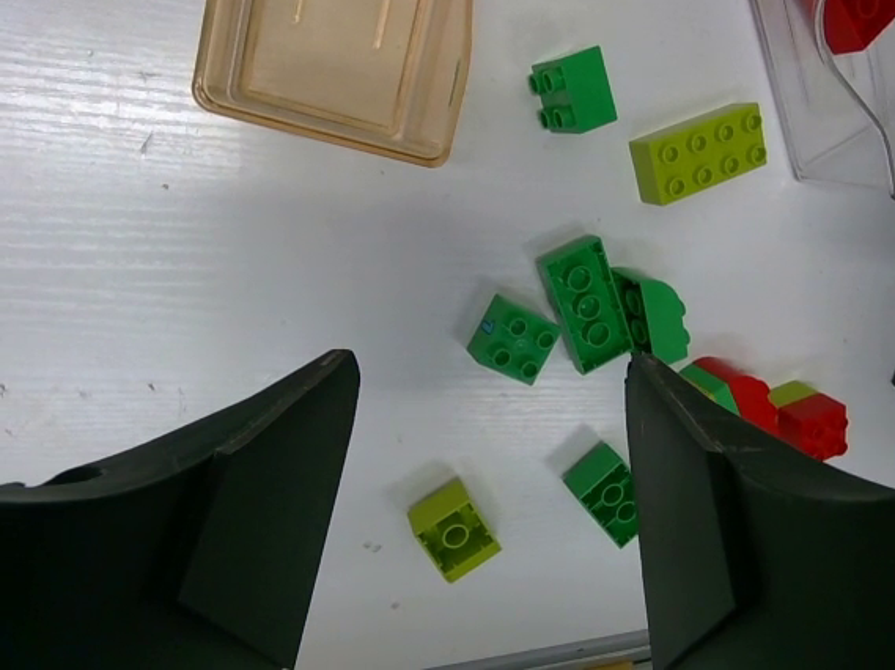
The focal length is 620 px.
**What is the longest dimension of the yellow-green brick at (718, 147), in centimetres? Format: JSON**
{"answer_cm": 6.6}

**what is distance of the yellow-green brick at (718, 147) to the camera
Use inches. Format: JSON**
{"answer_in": 11.7}

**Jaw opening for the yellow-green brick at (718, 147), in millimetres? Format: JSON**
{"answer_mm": 33}

